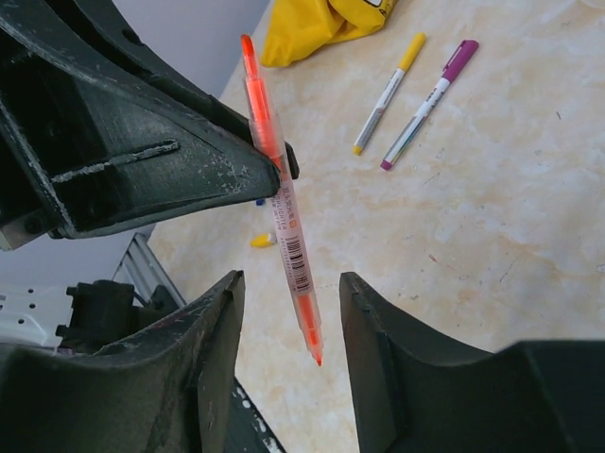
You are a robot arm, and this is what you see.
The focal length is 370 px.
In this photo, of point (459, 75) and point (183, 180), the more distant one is point (459, 75).
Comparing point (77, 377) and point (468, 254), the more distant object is point (468, 254).
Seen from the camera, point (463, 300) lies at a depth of 27.8 centimeters.
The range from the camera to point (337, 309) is 35.7 centimeters.
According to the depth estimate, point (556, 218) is 25.3 centimeters from the camera.
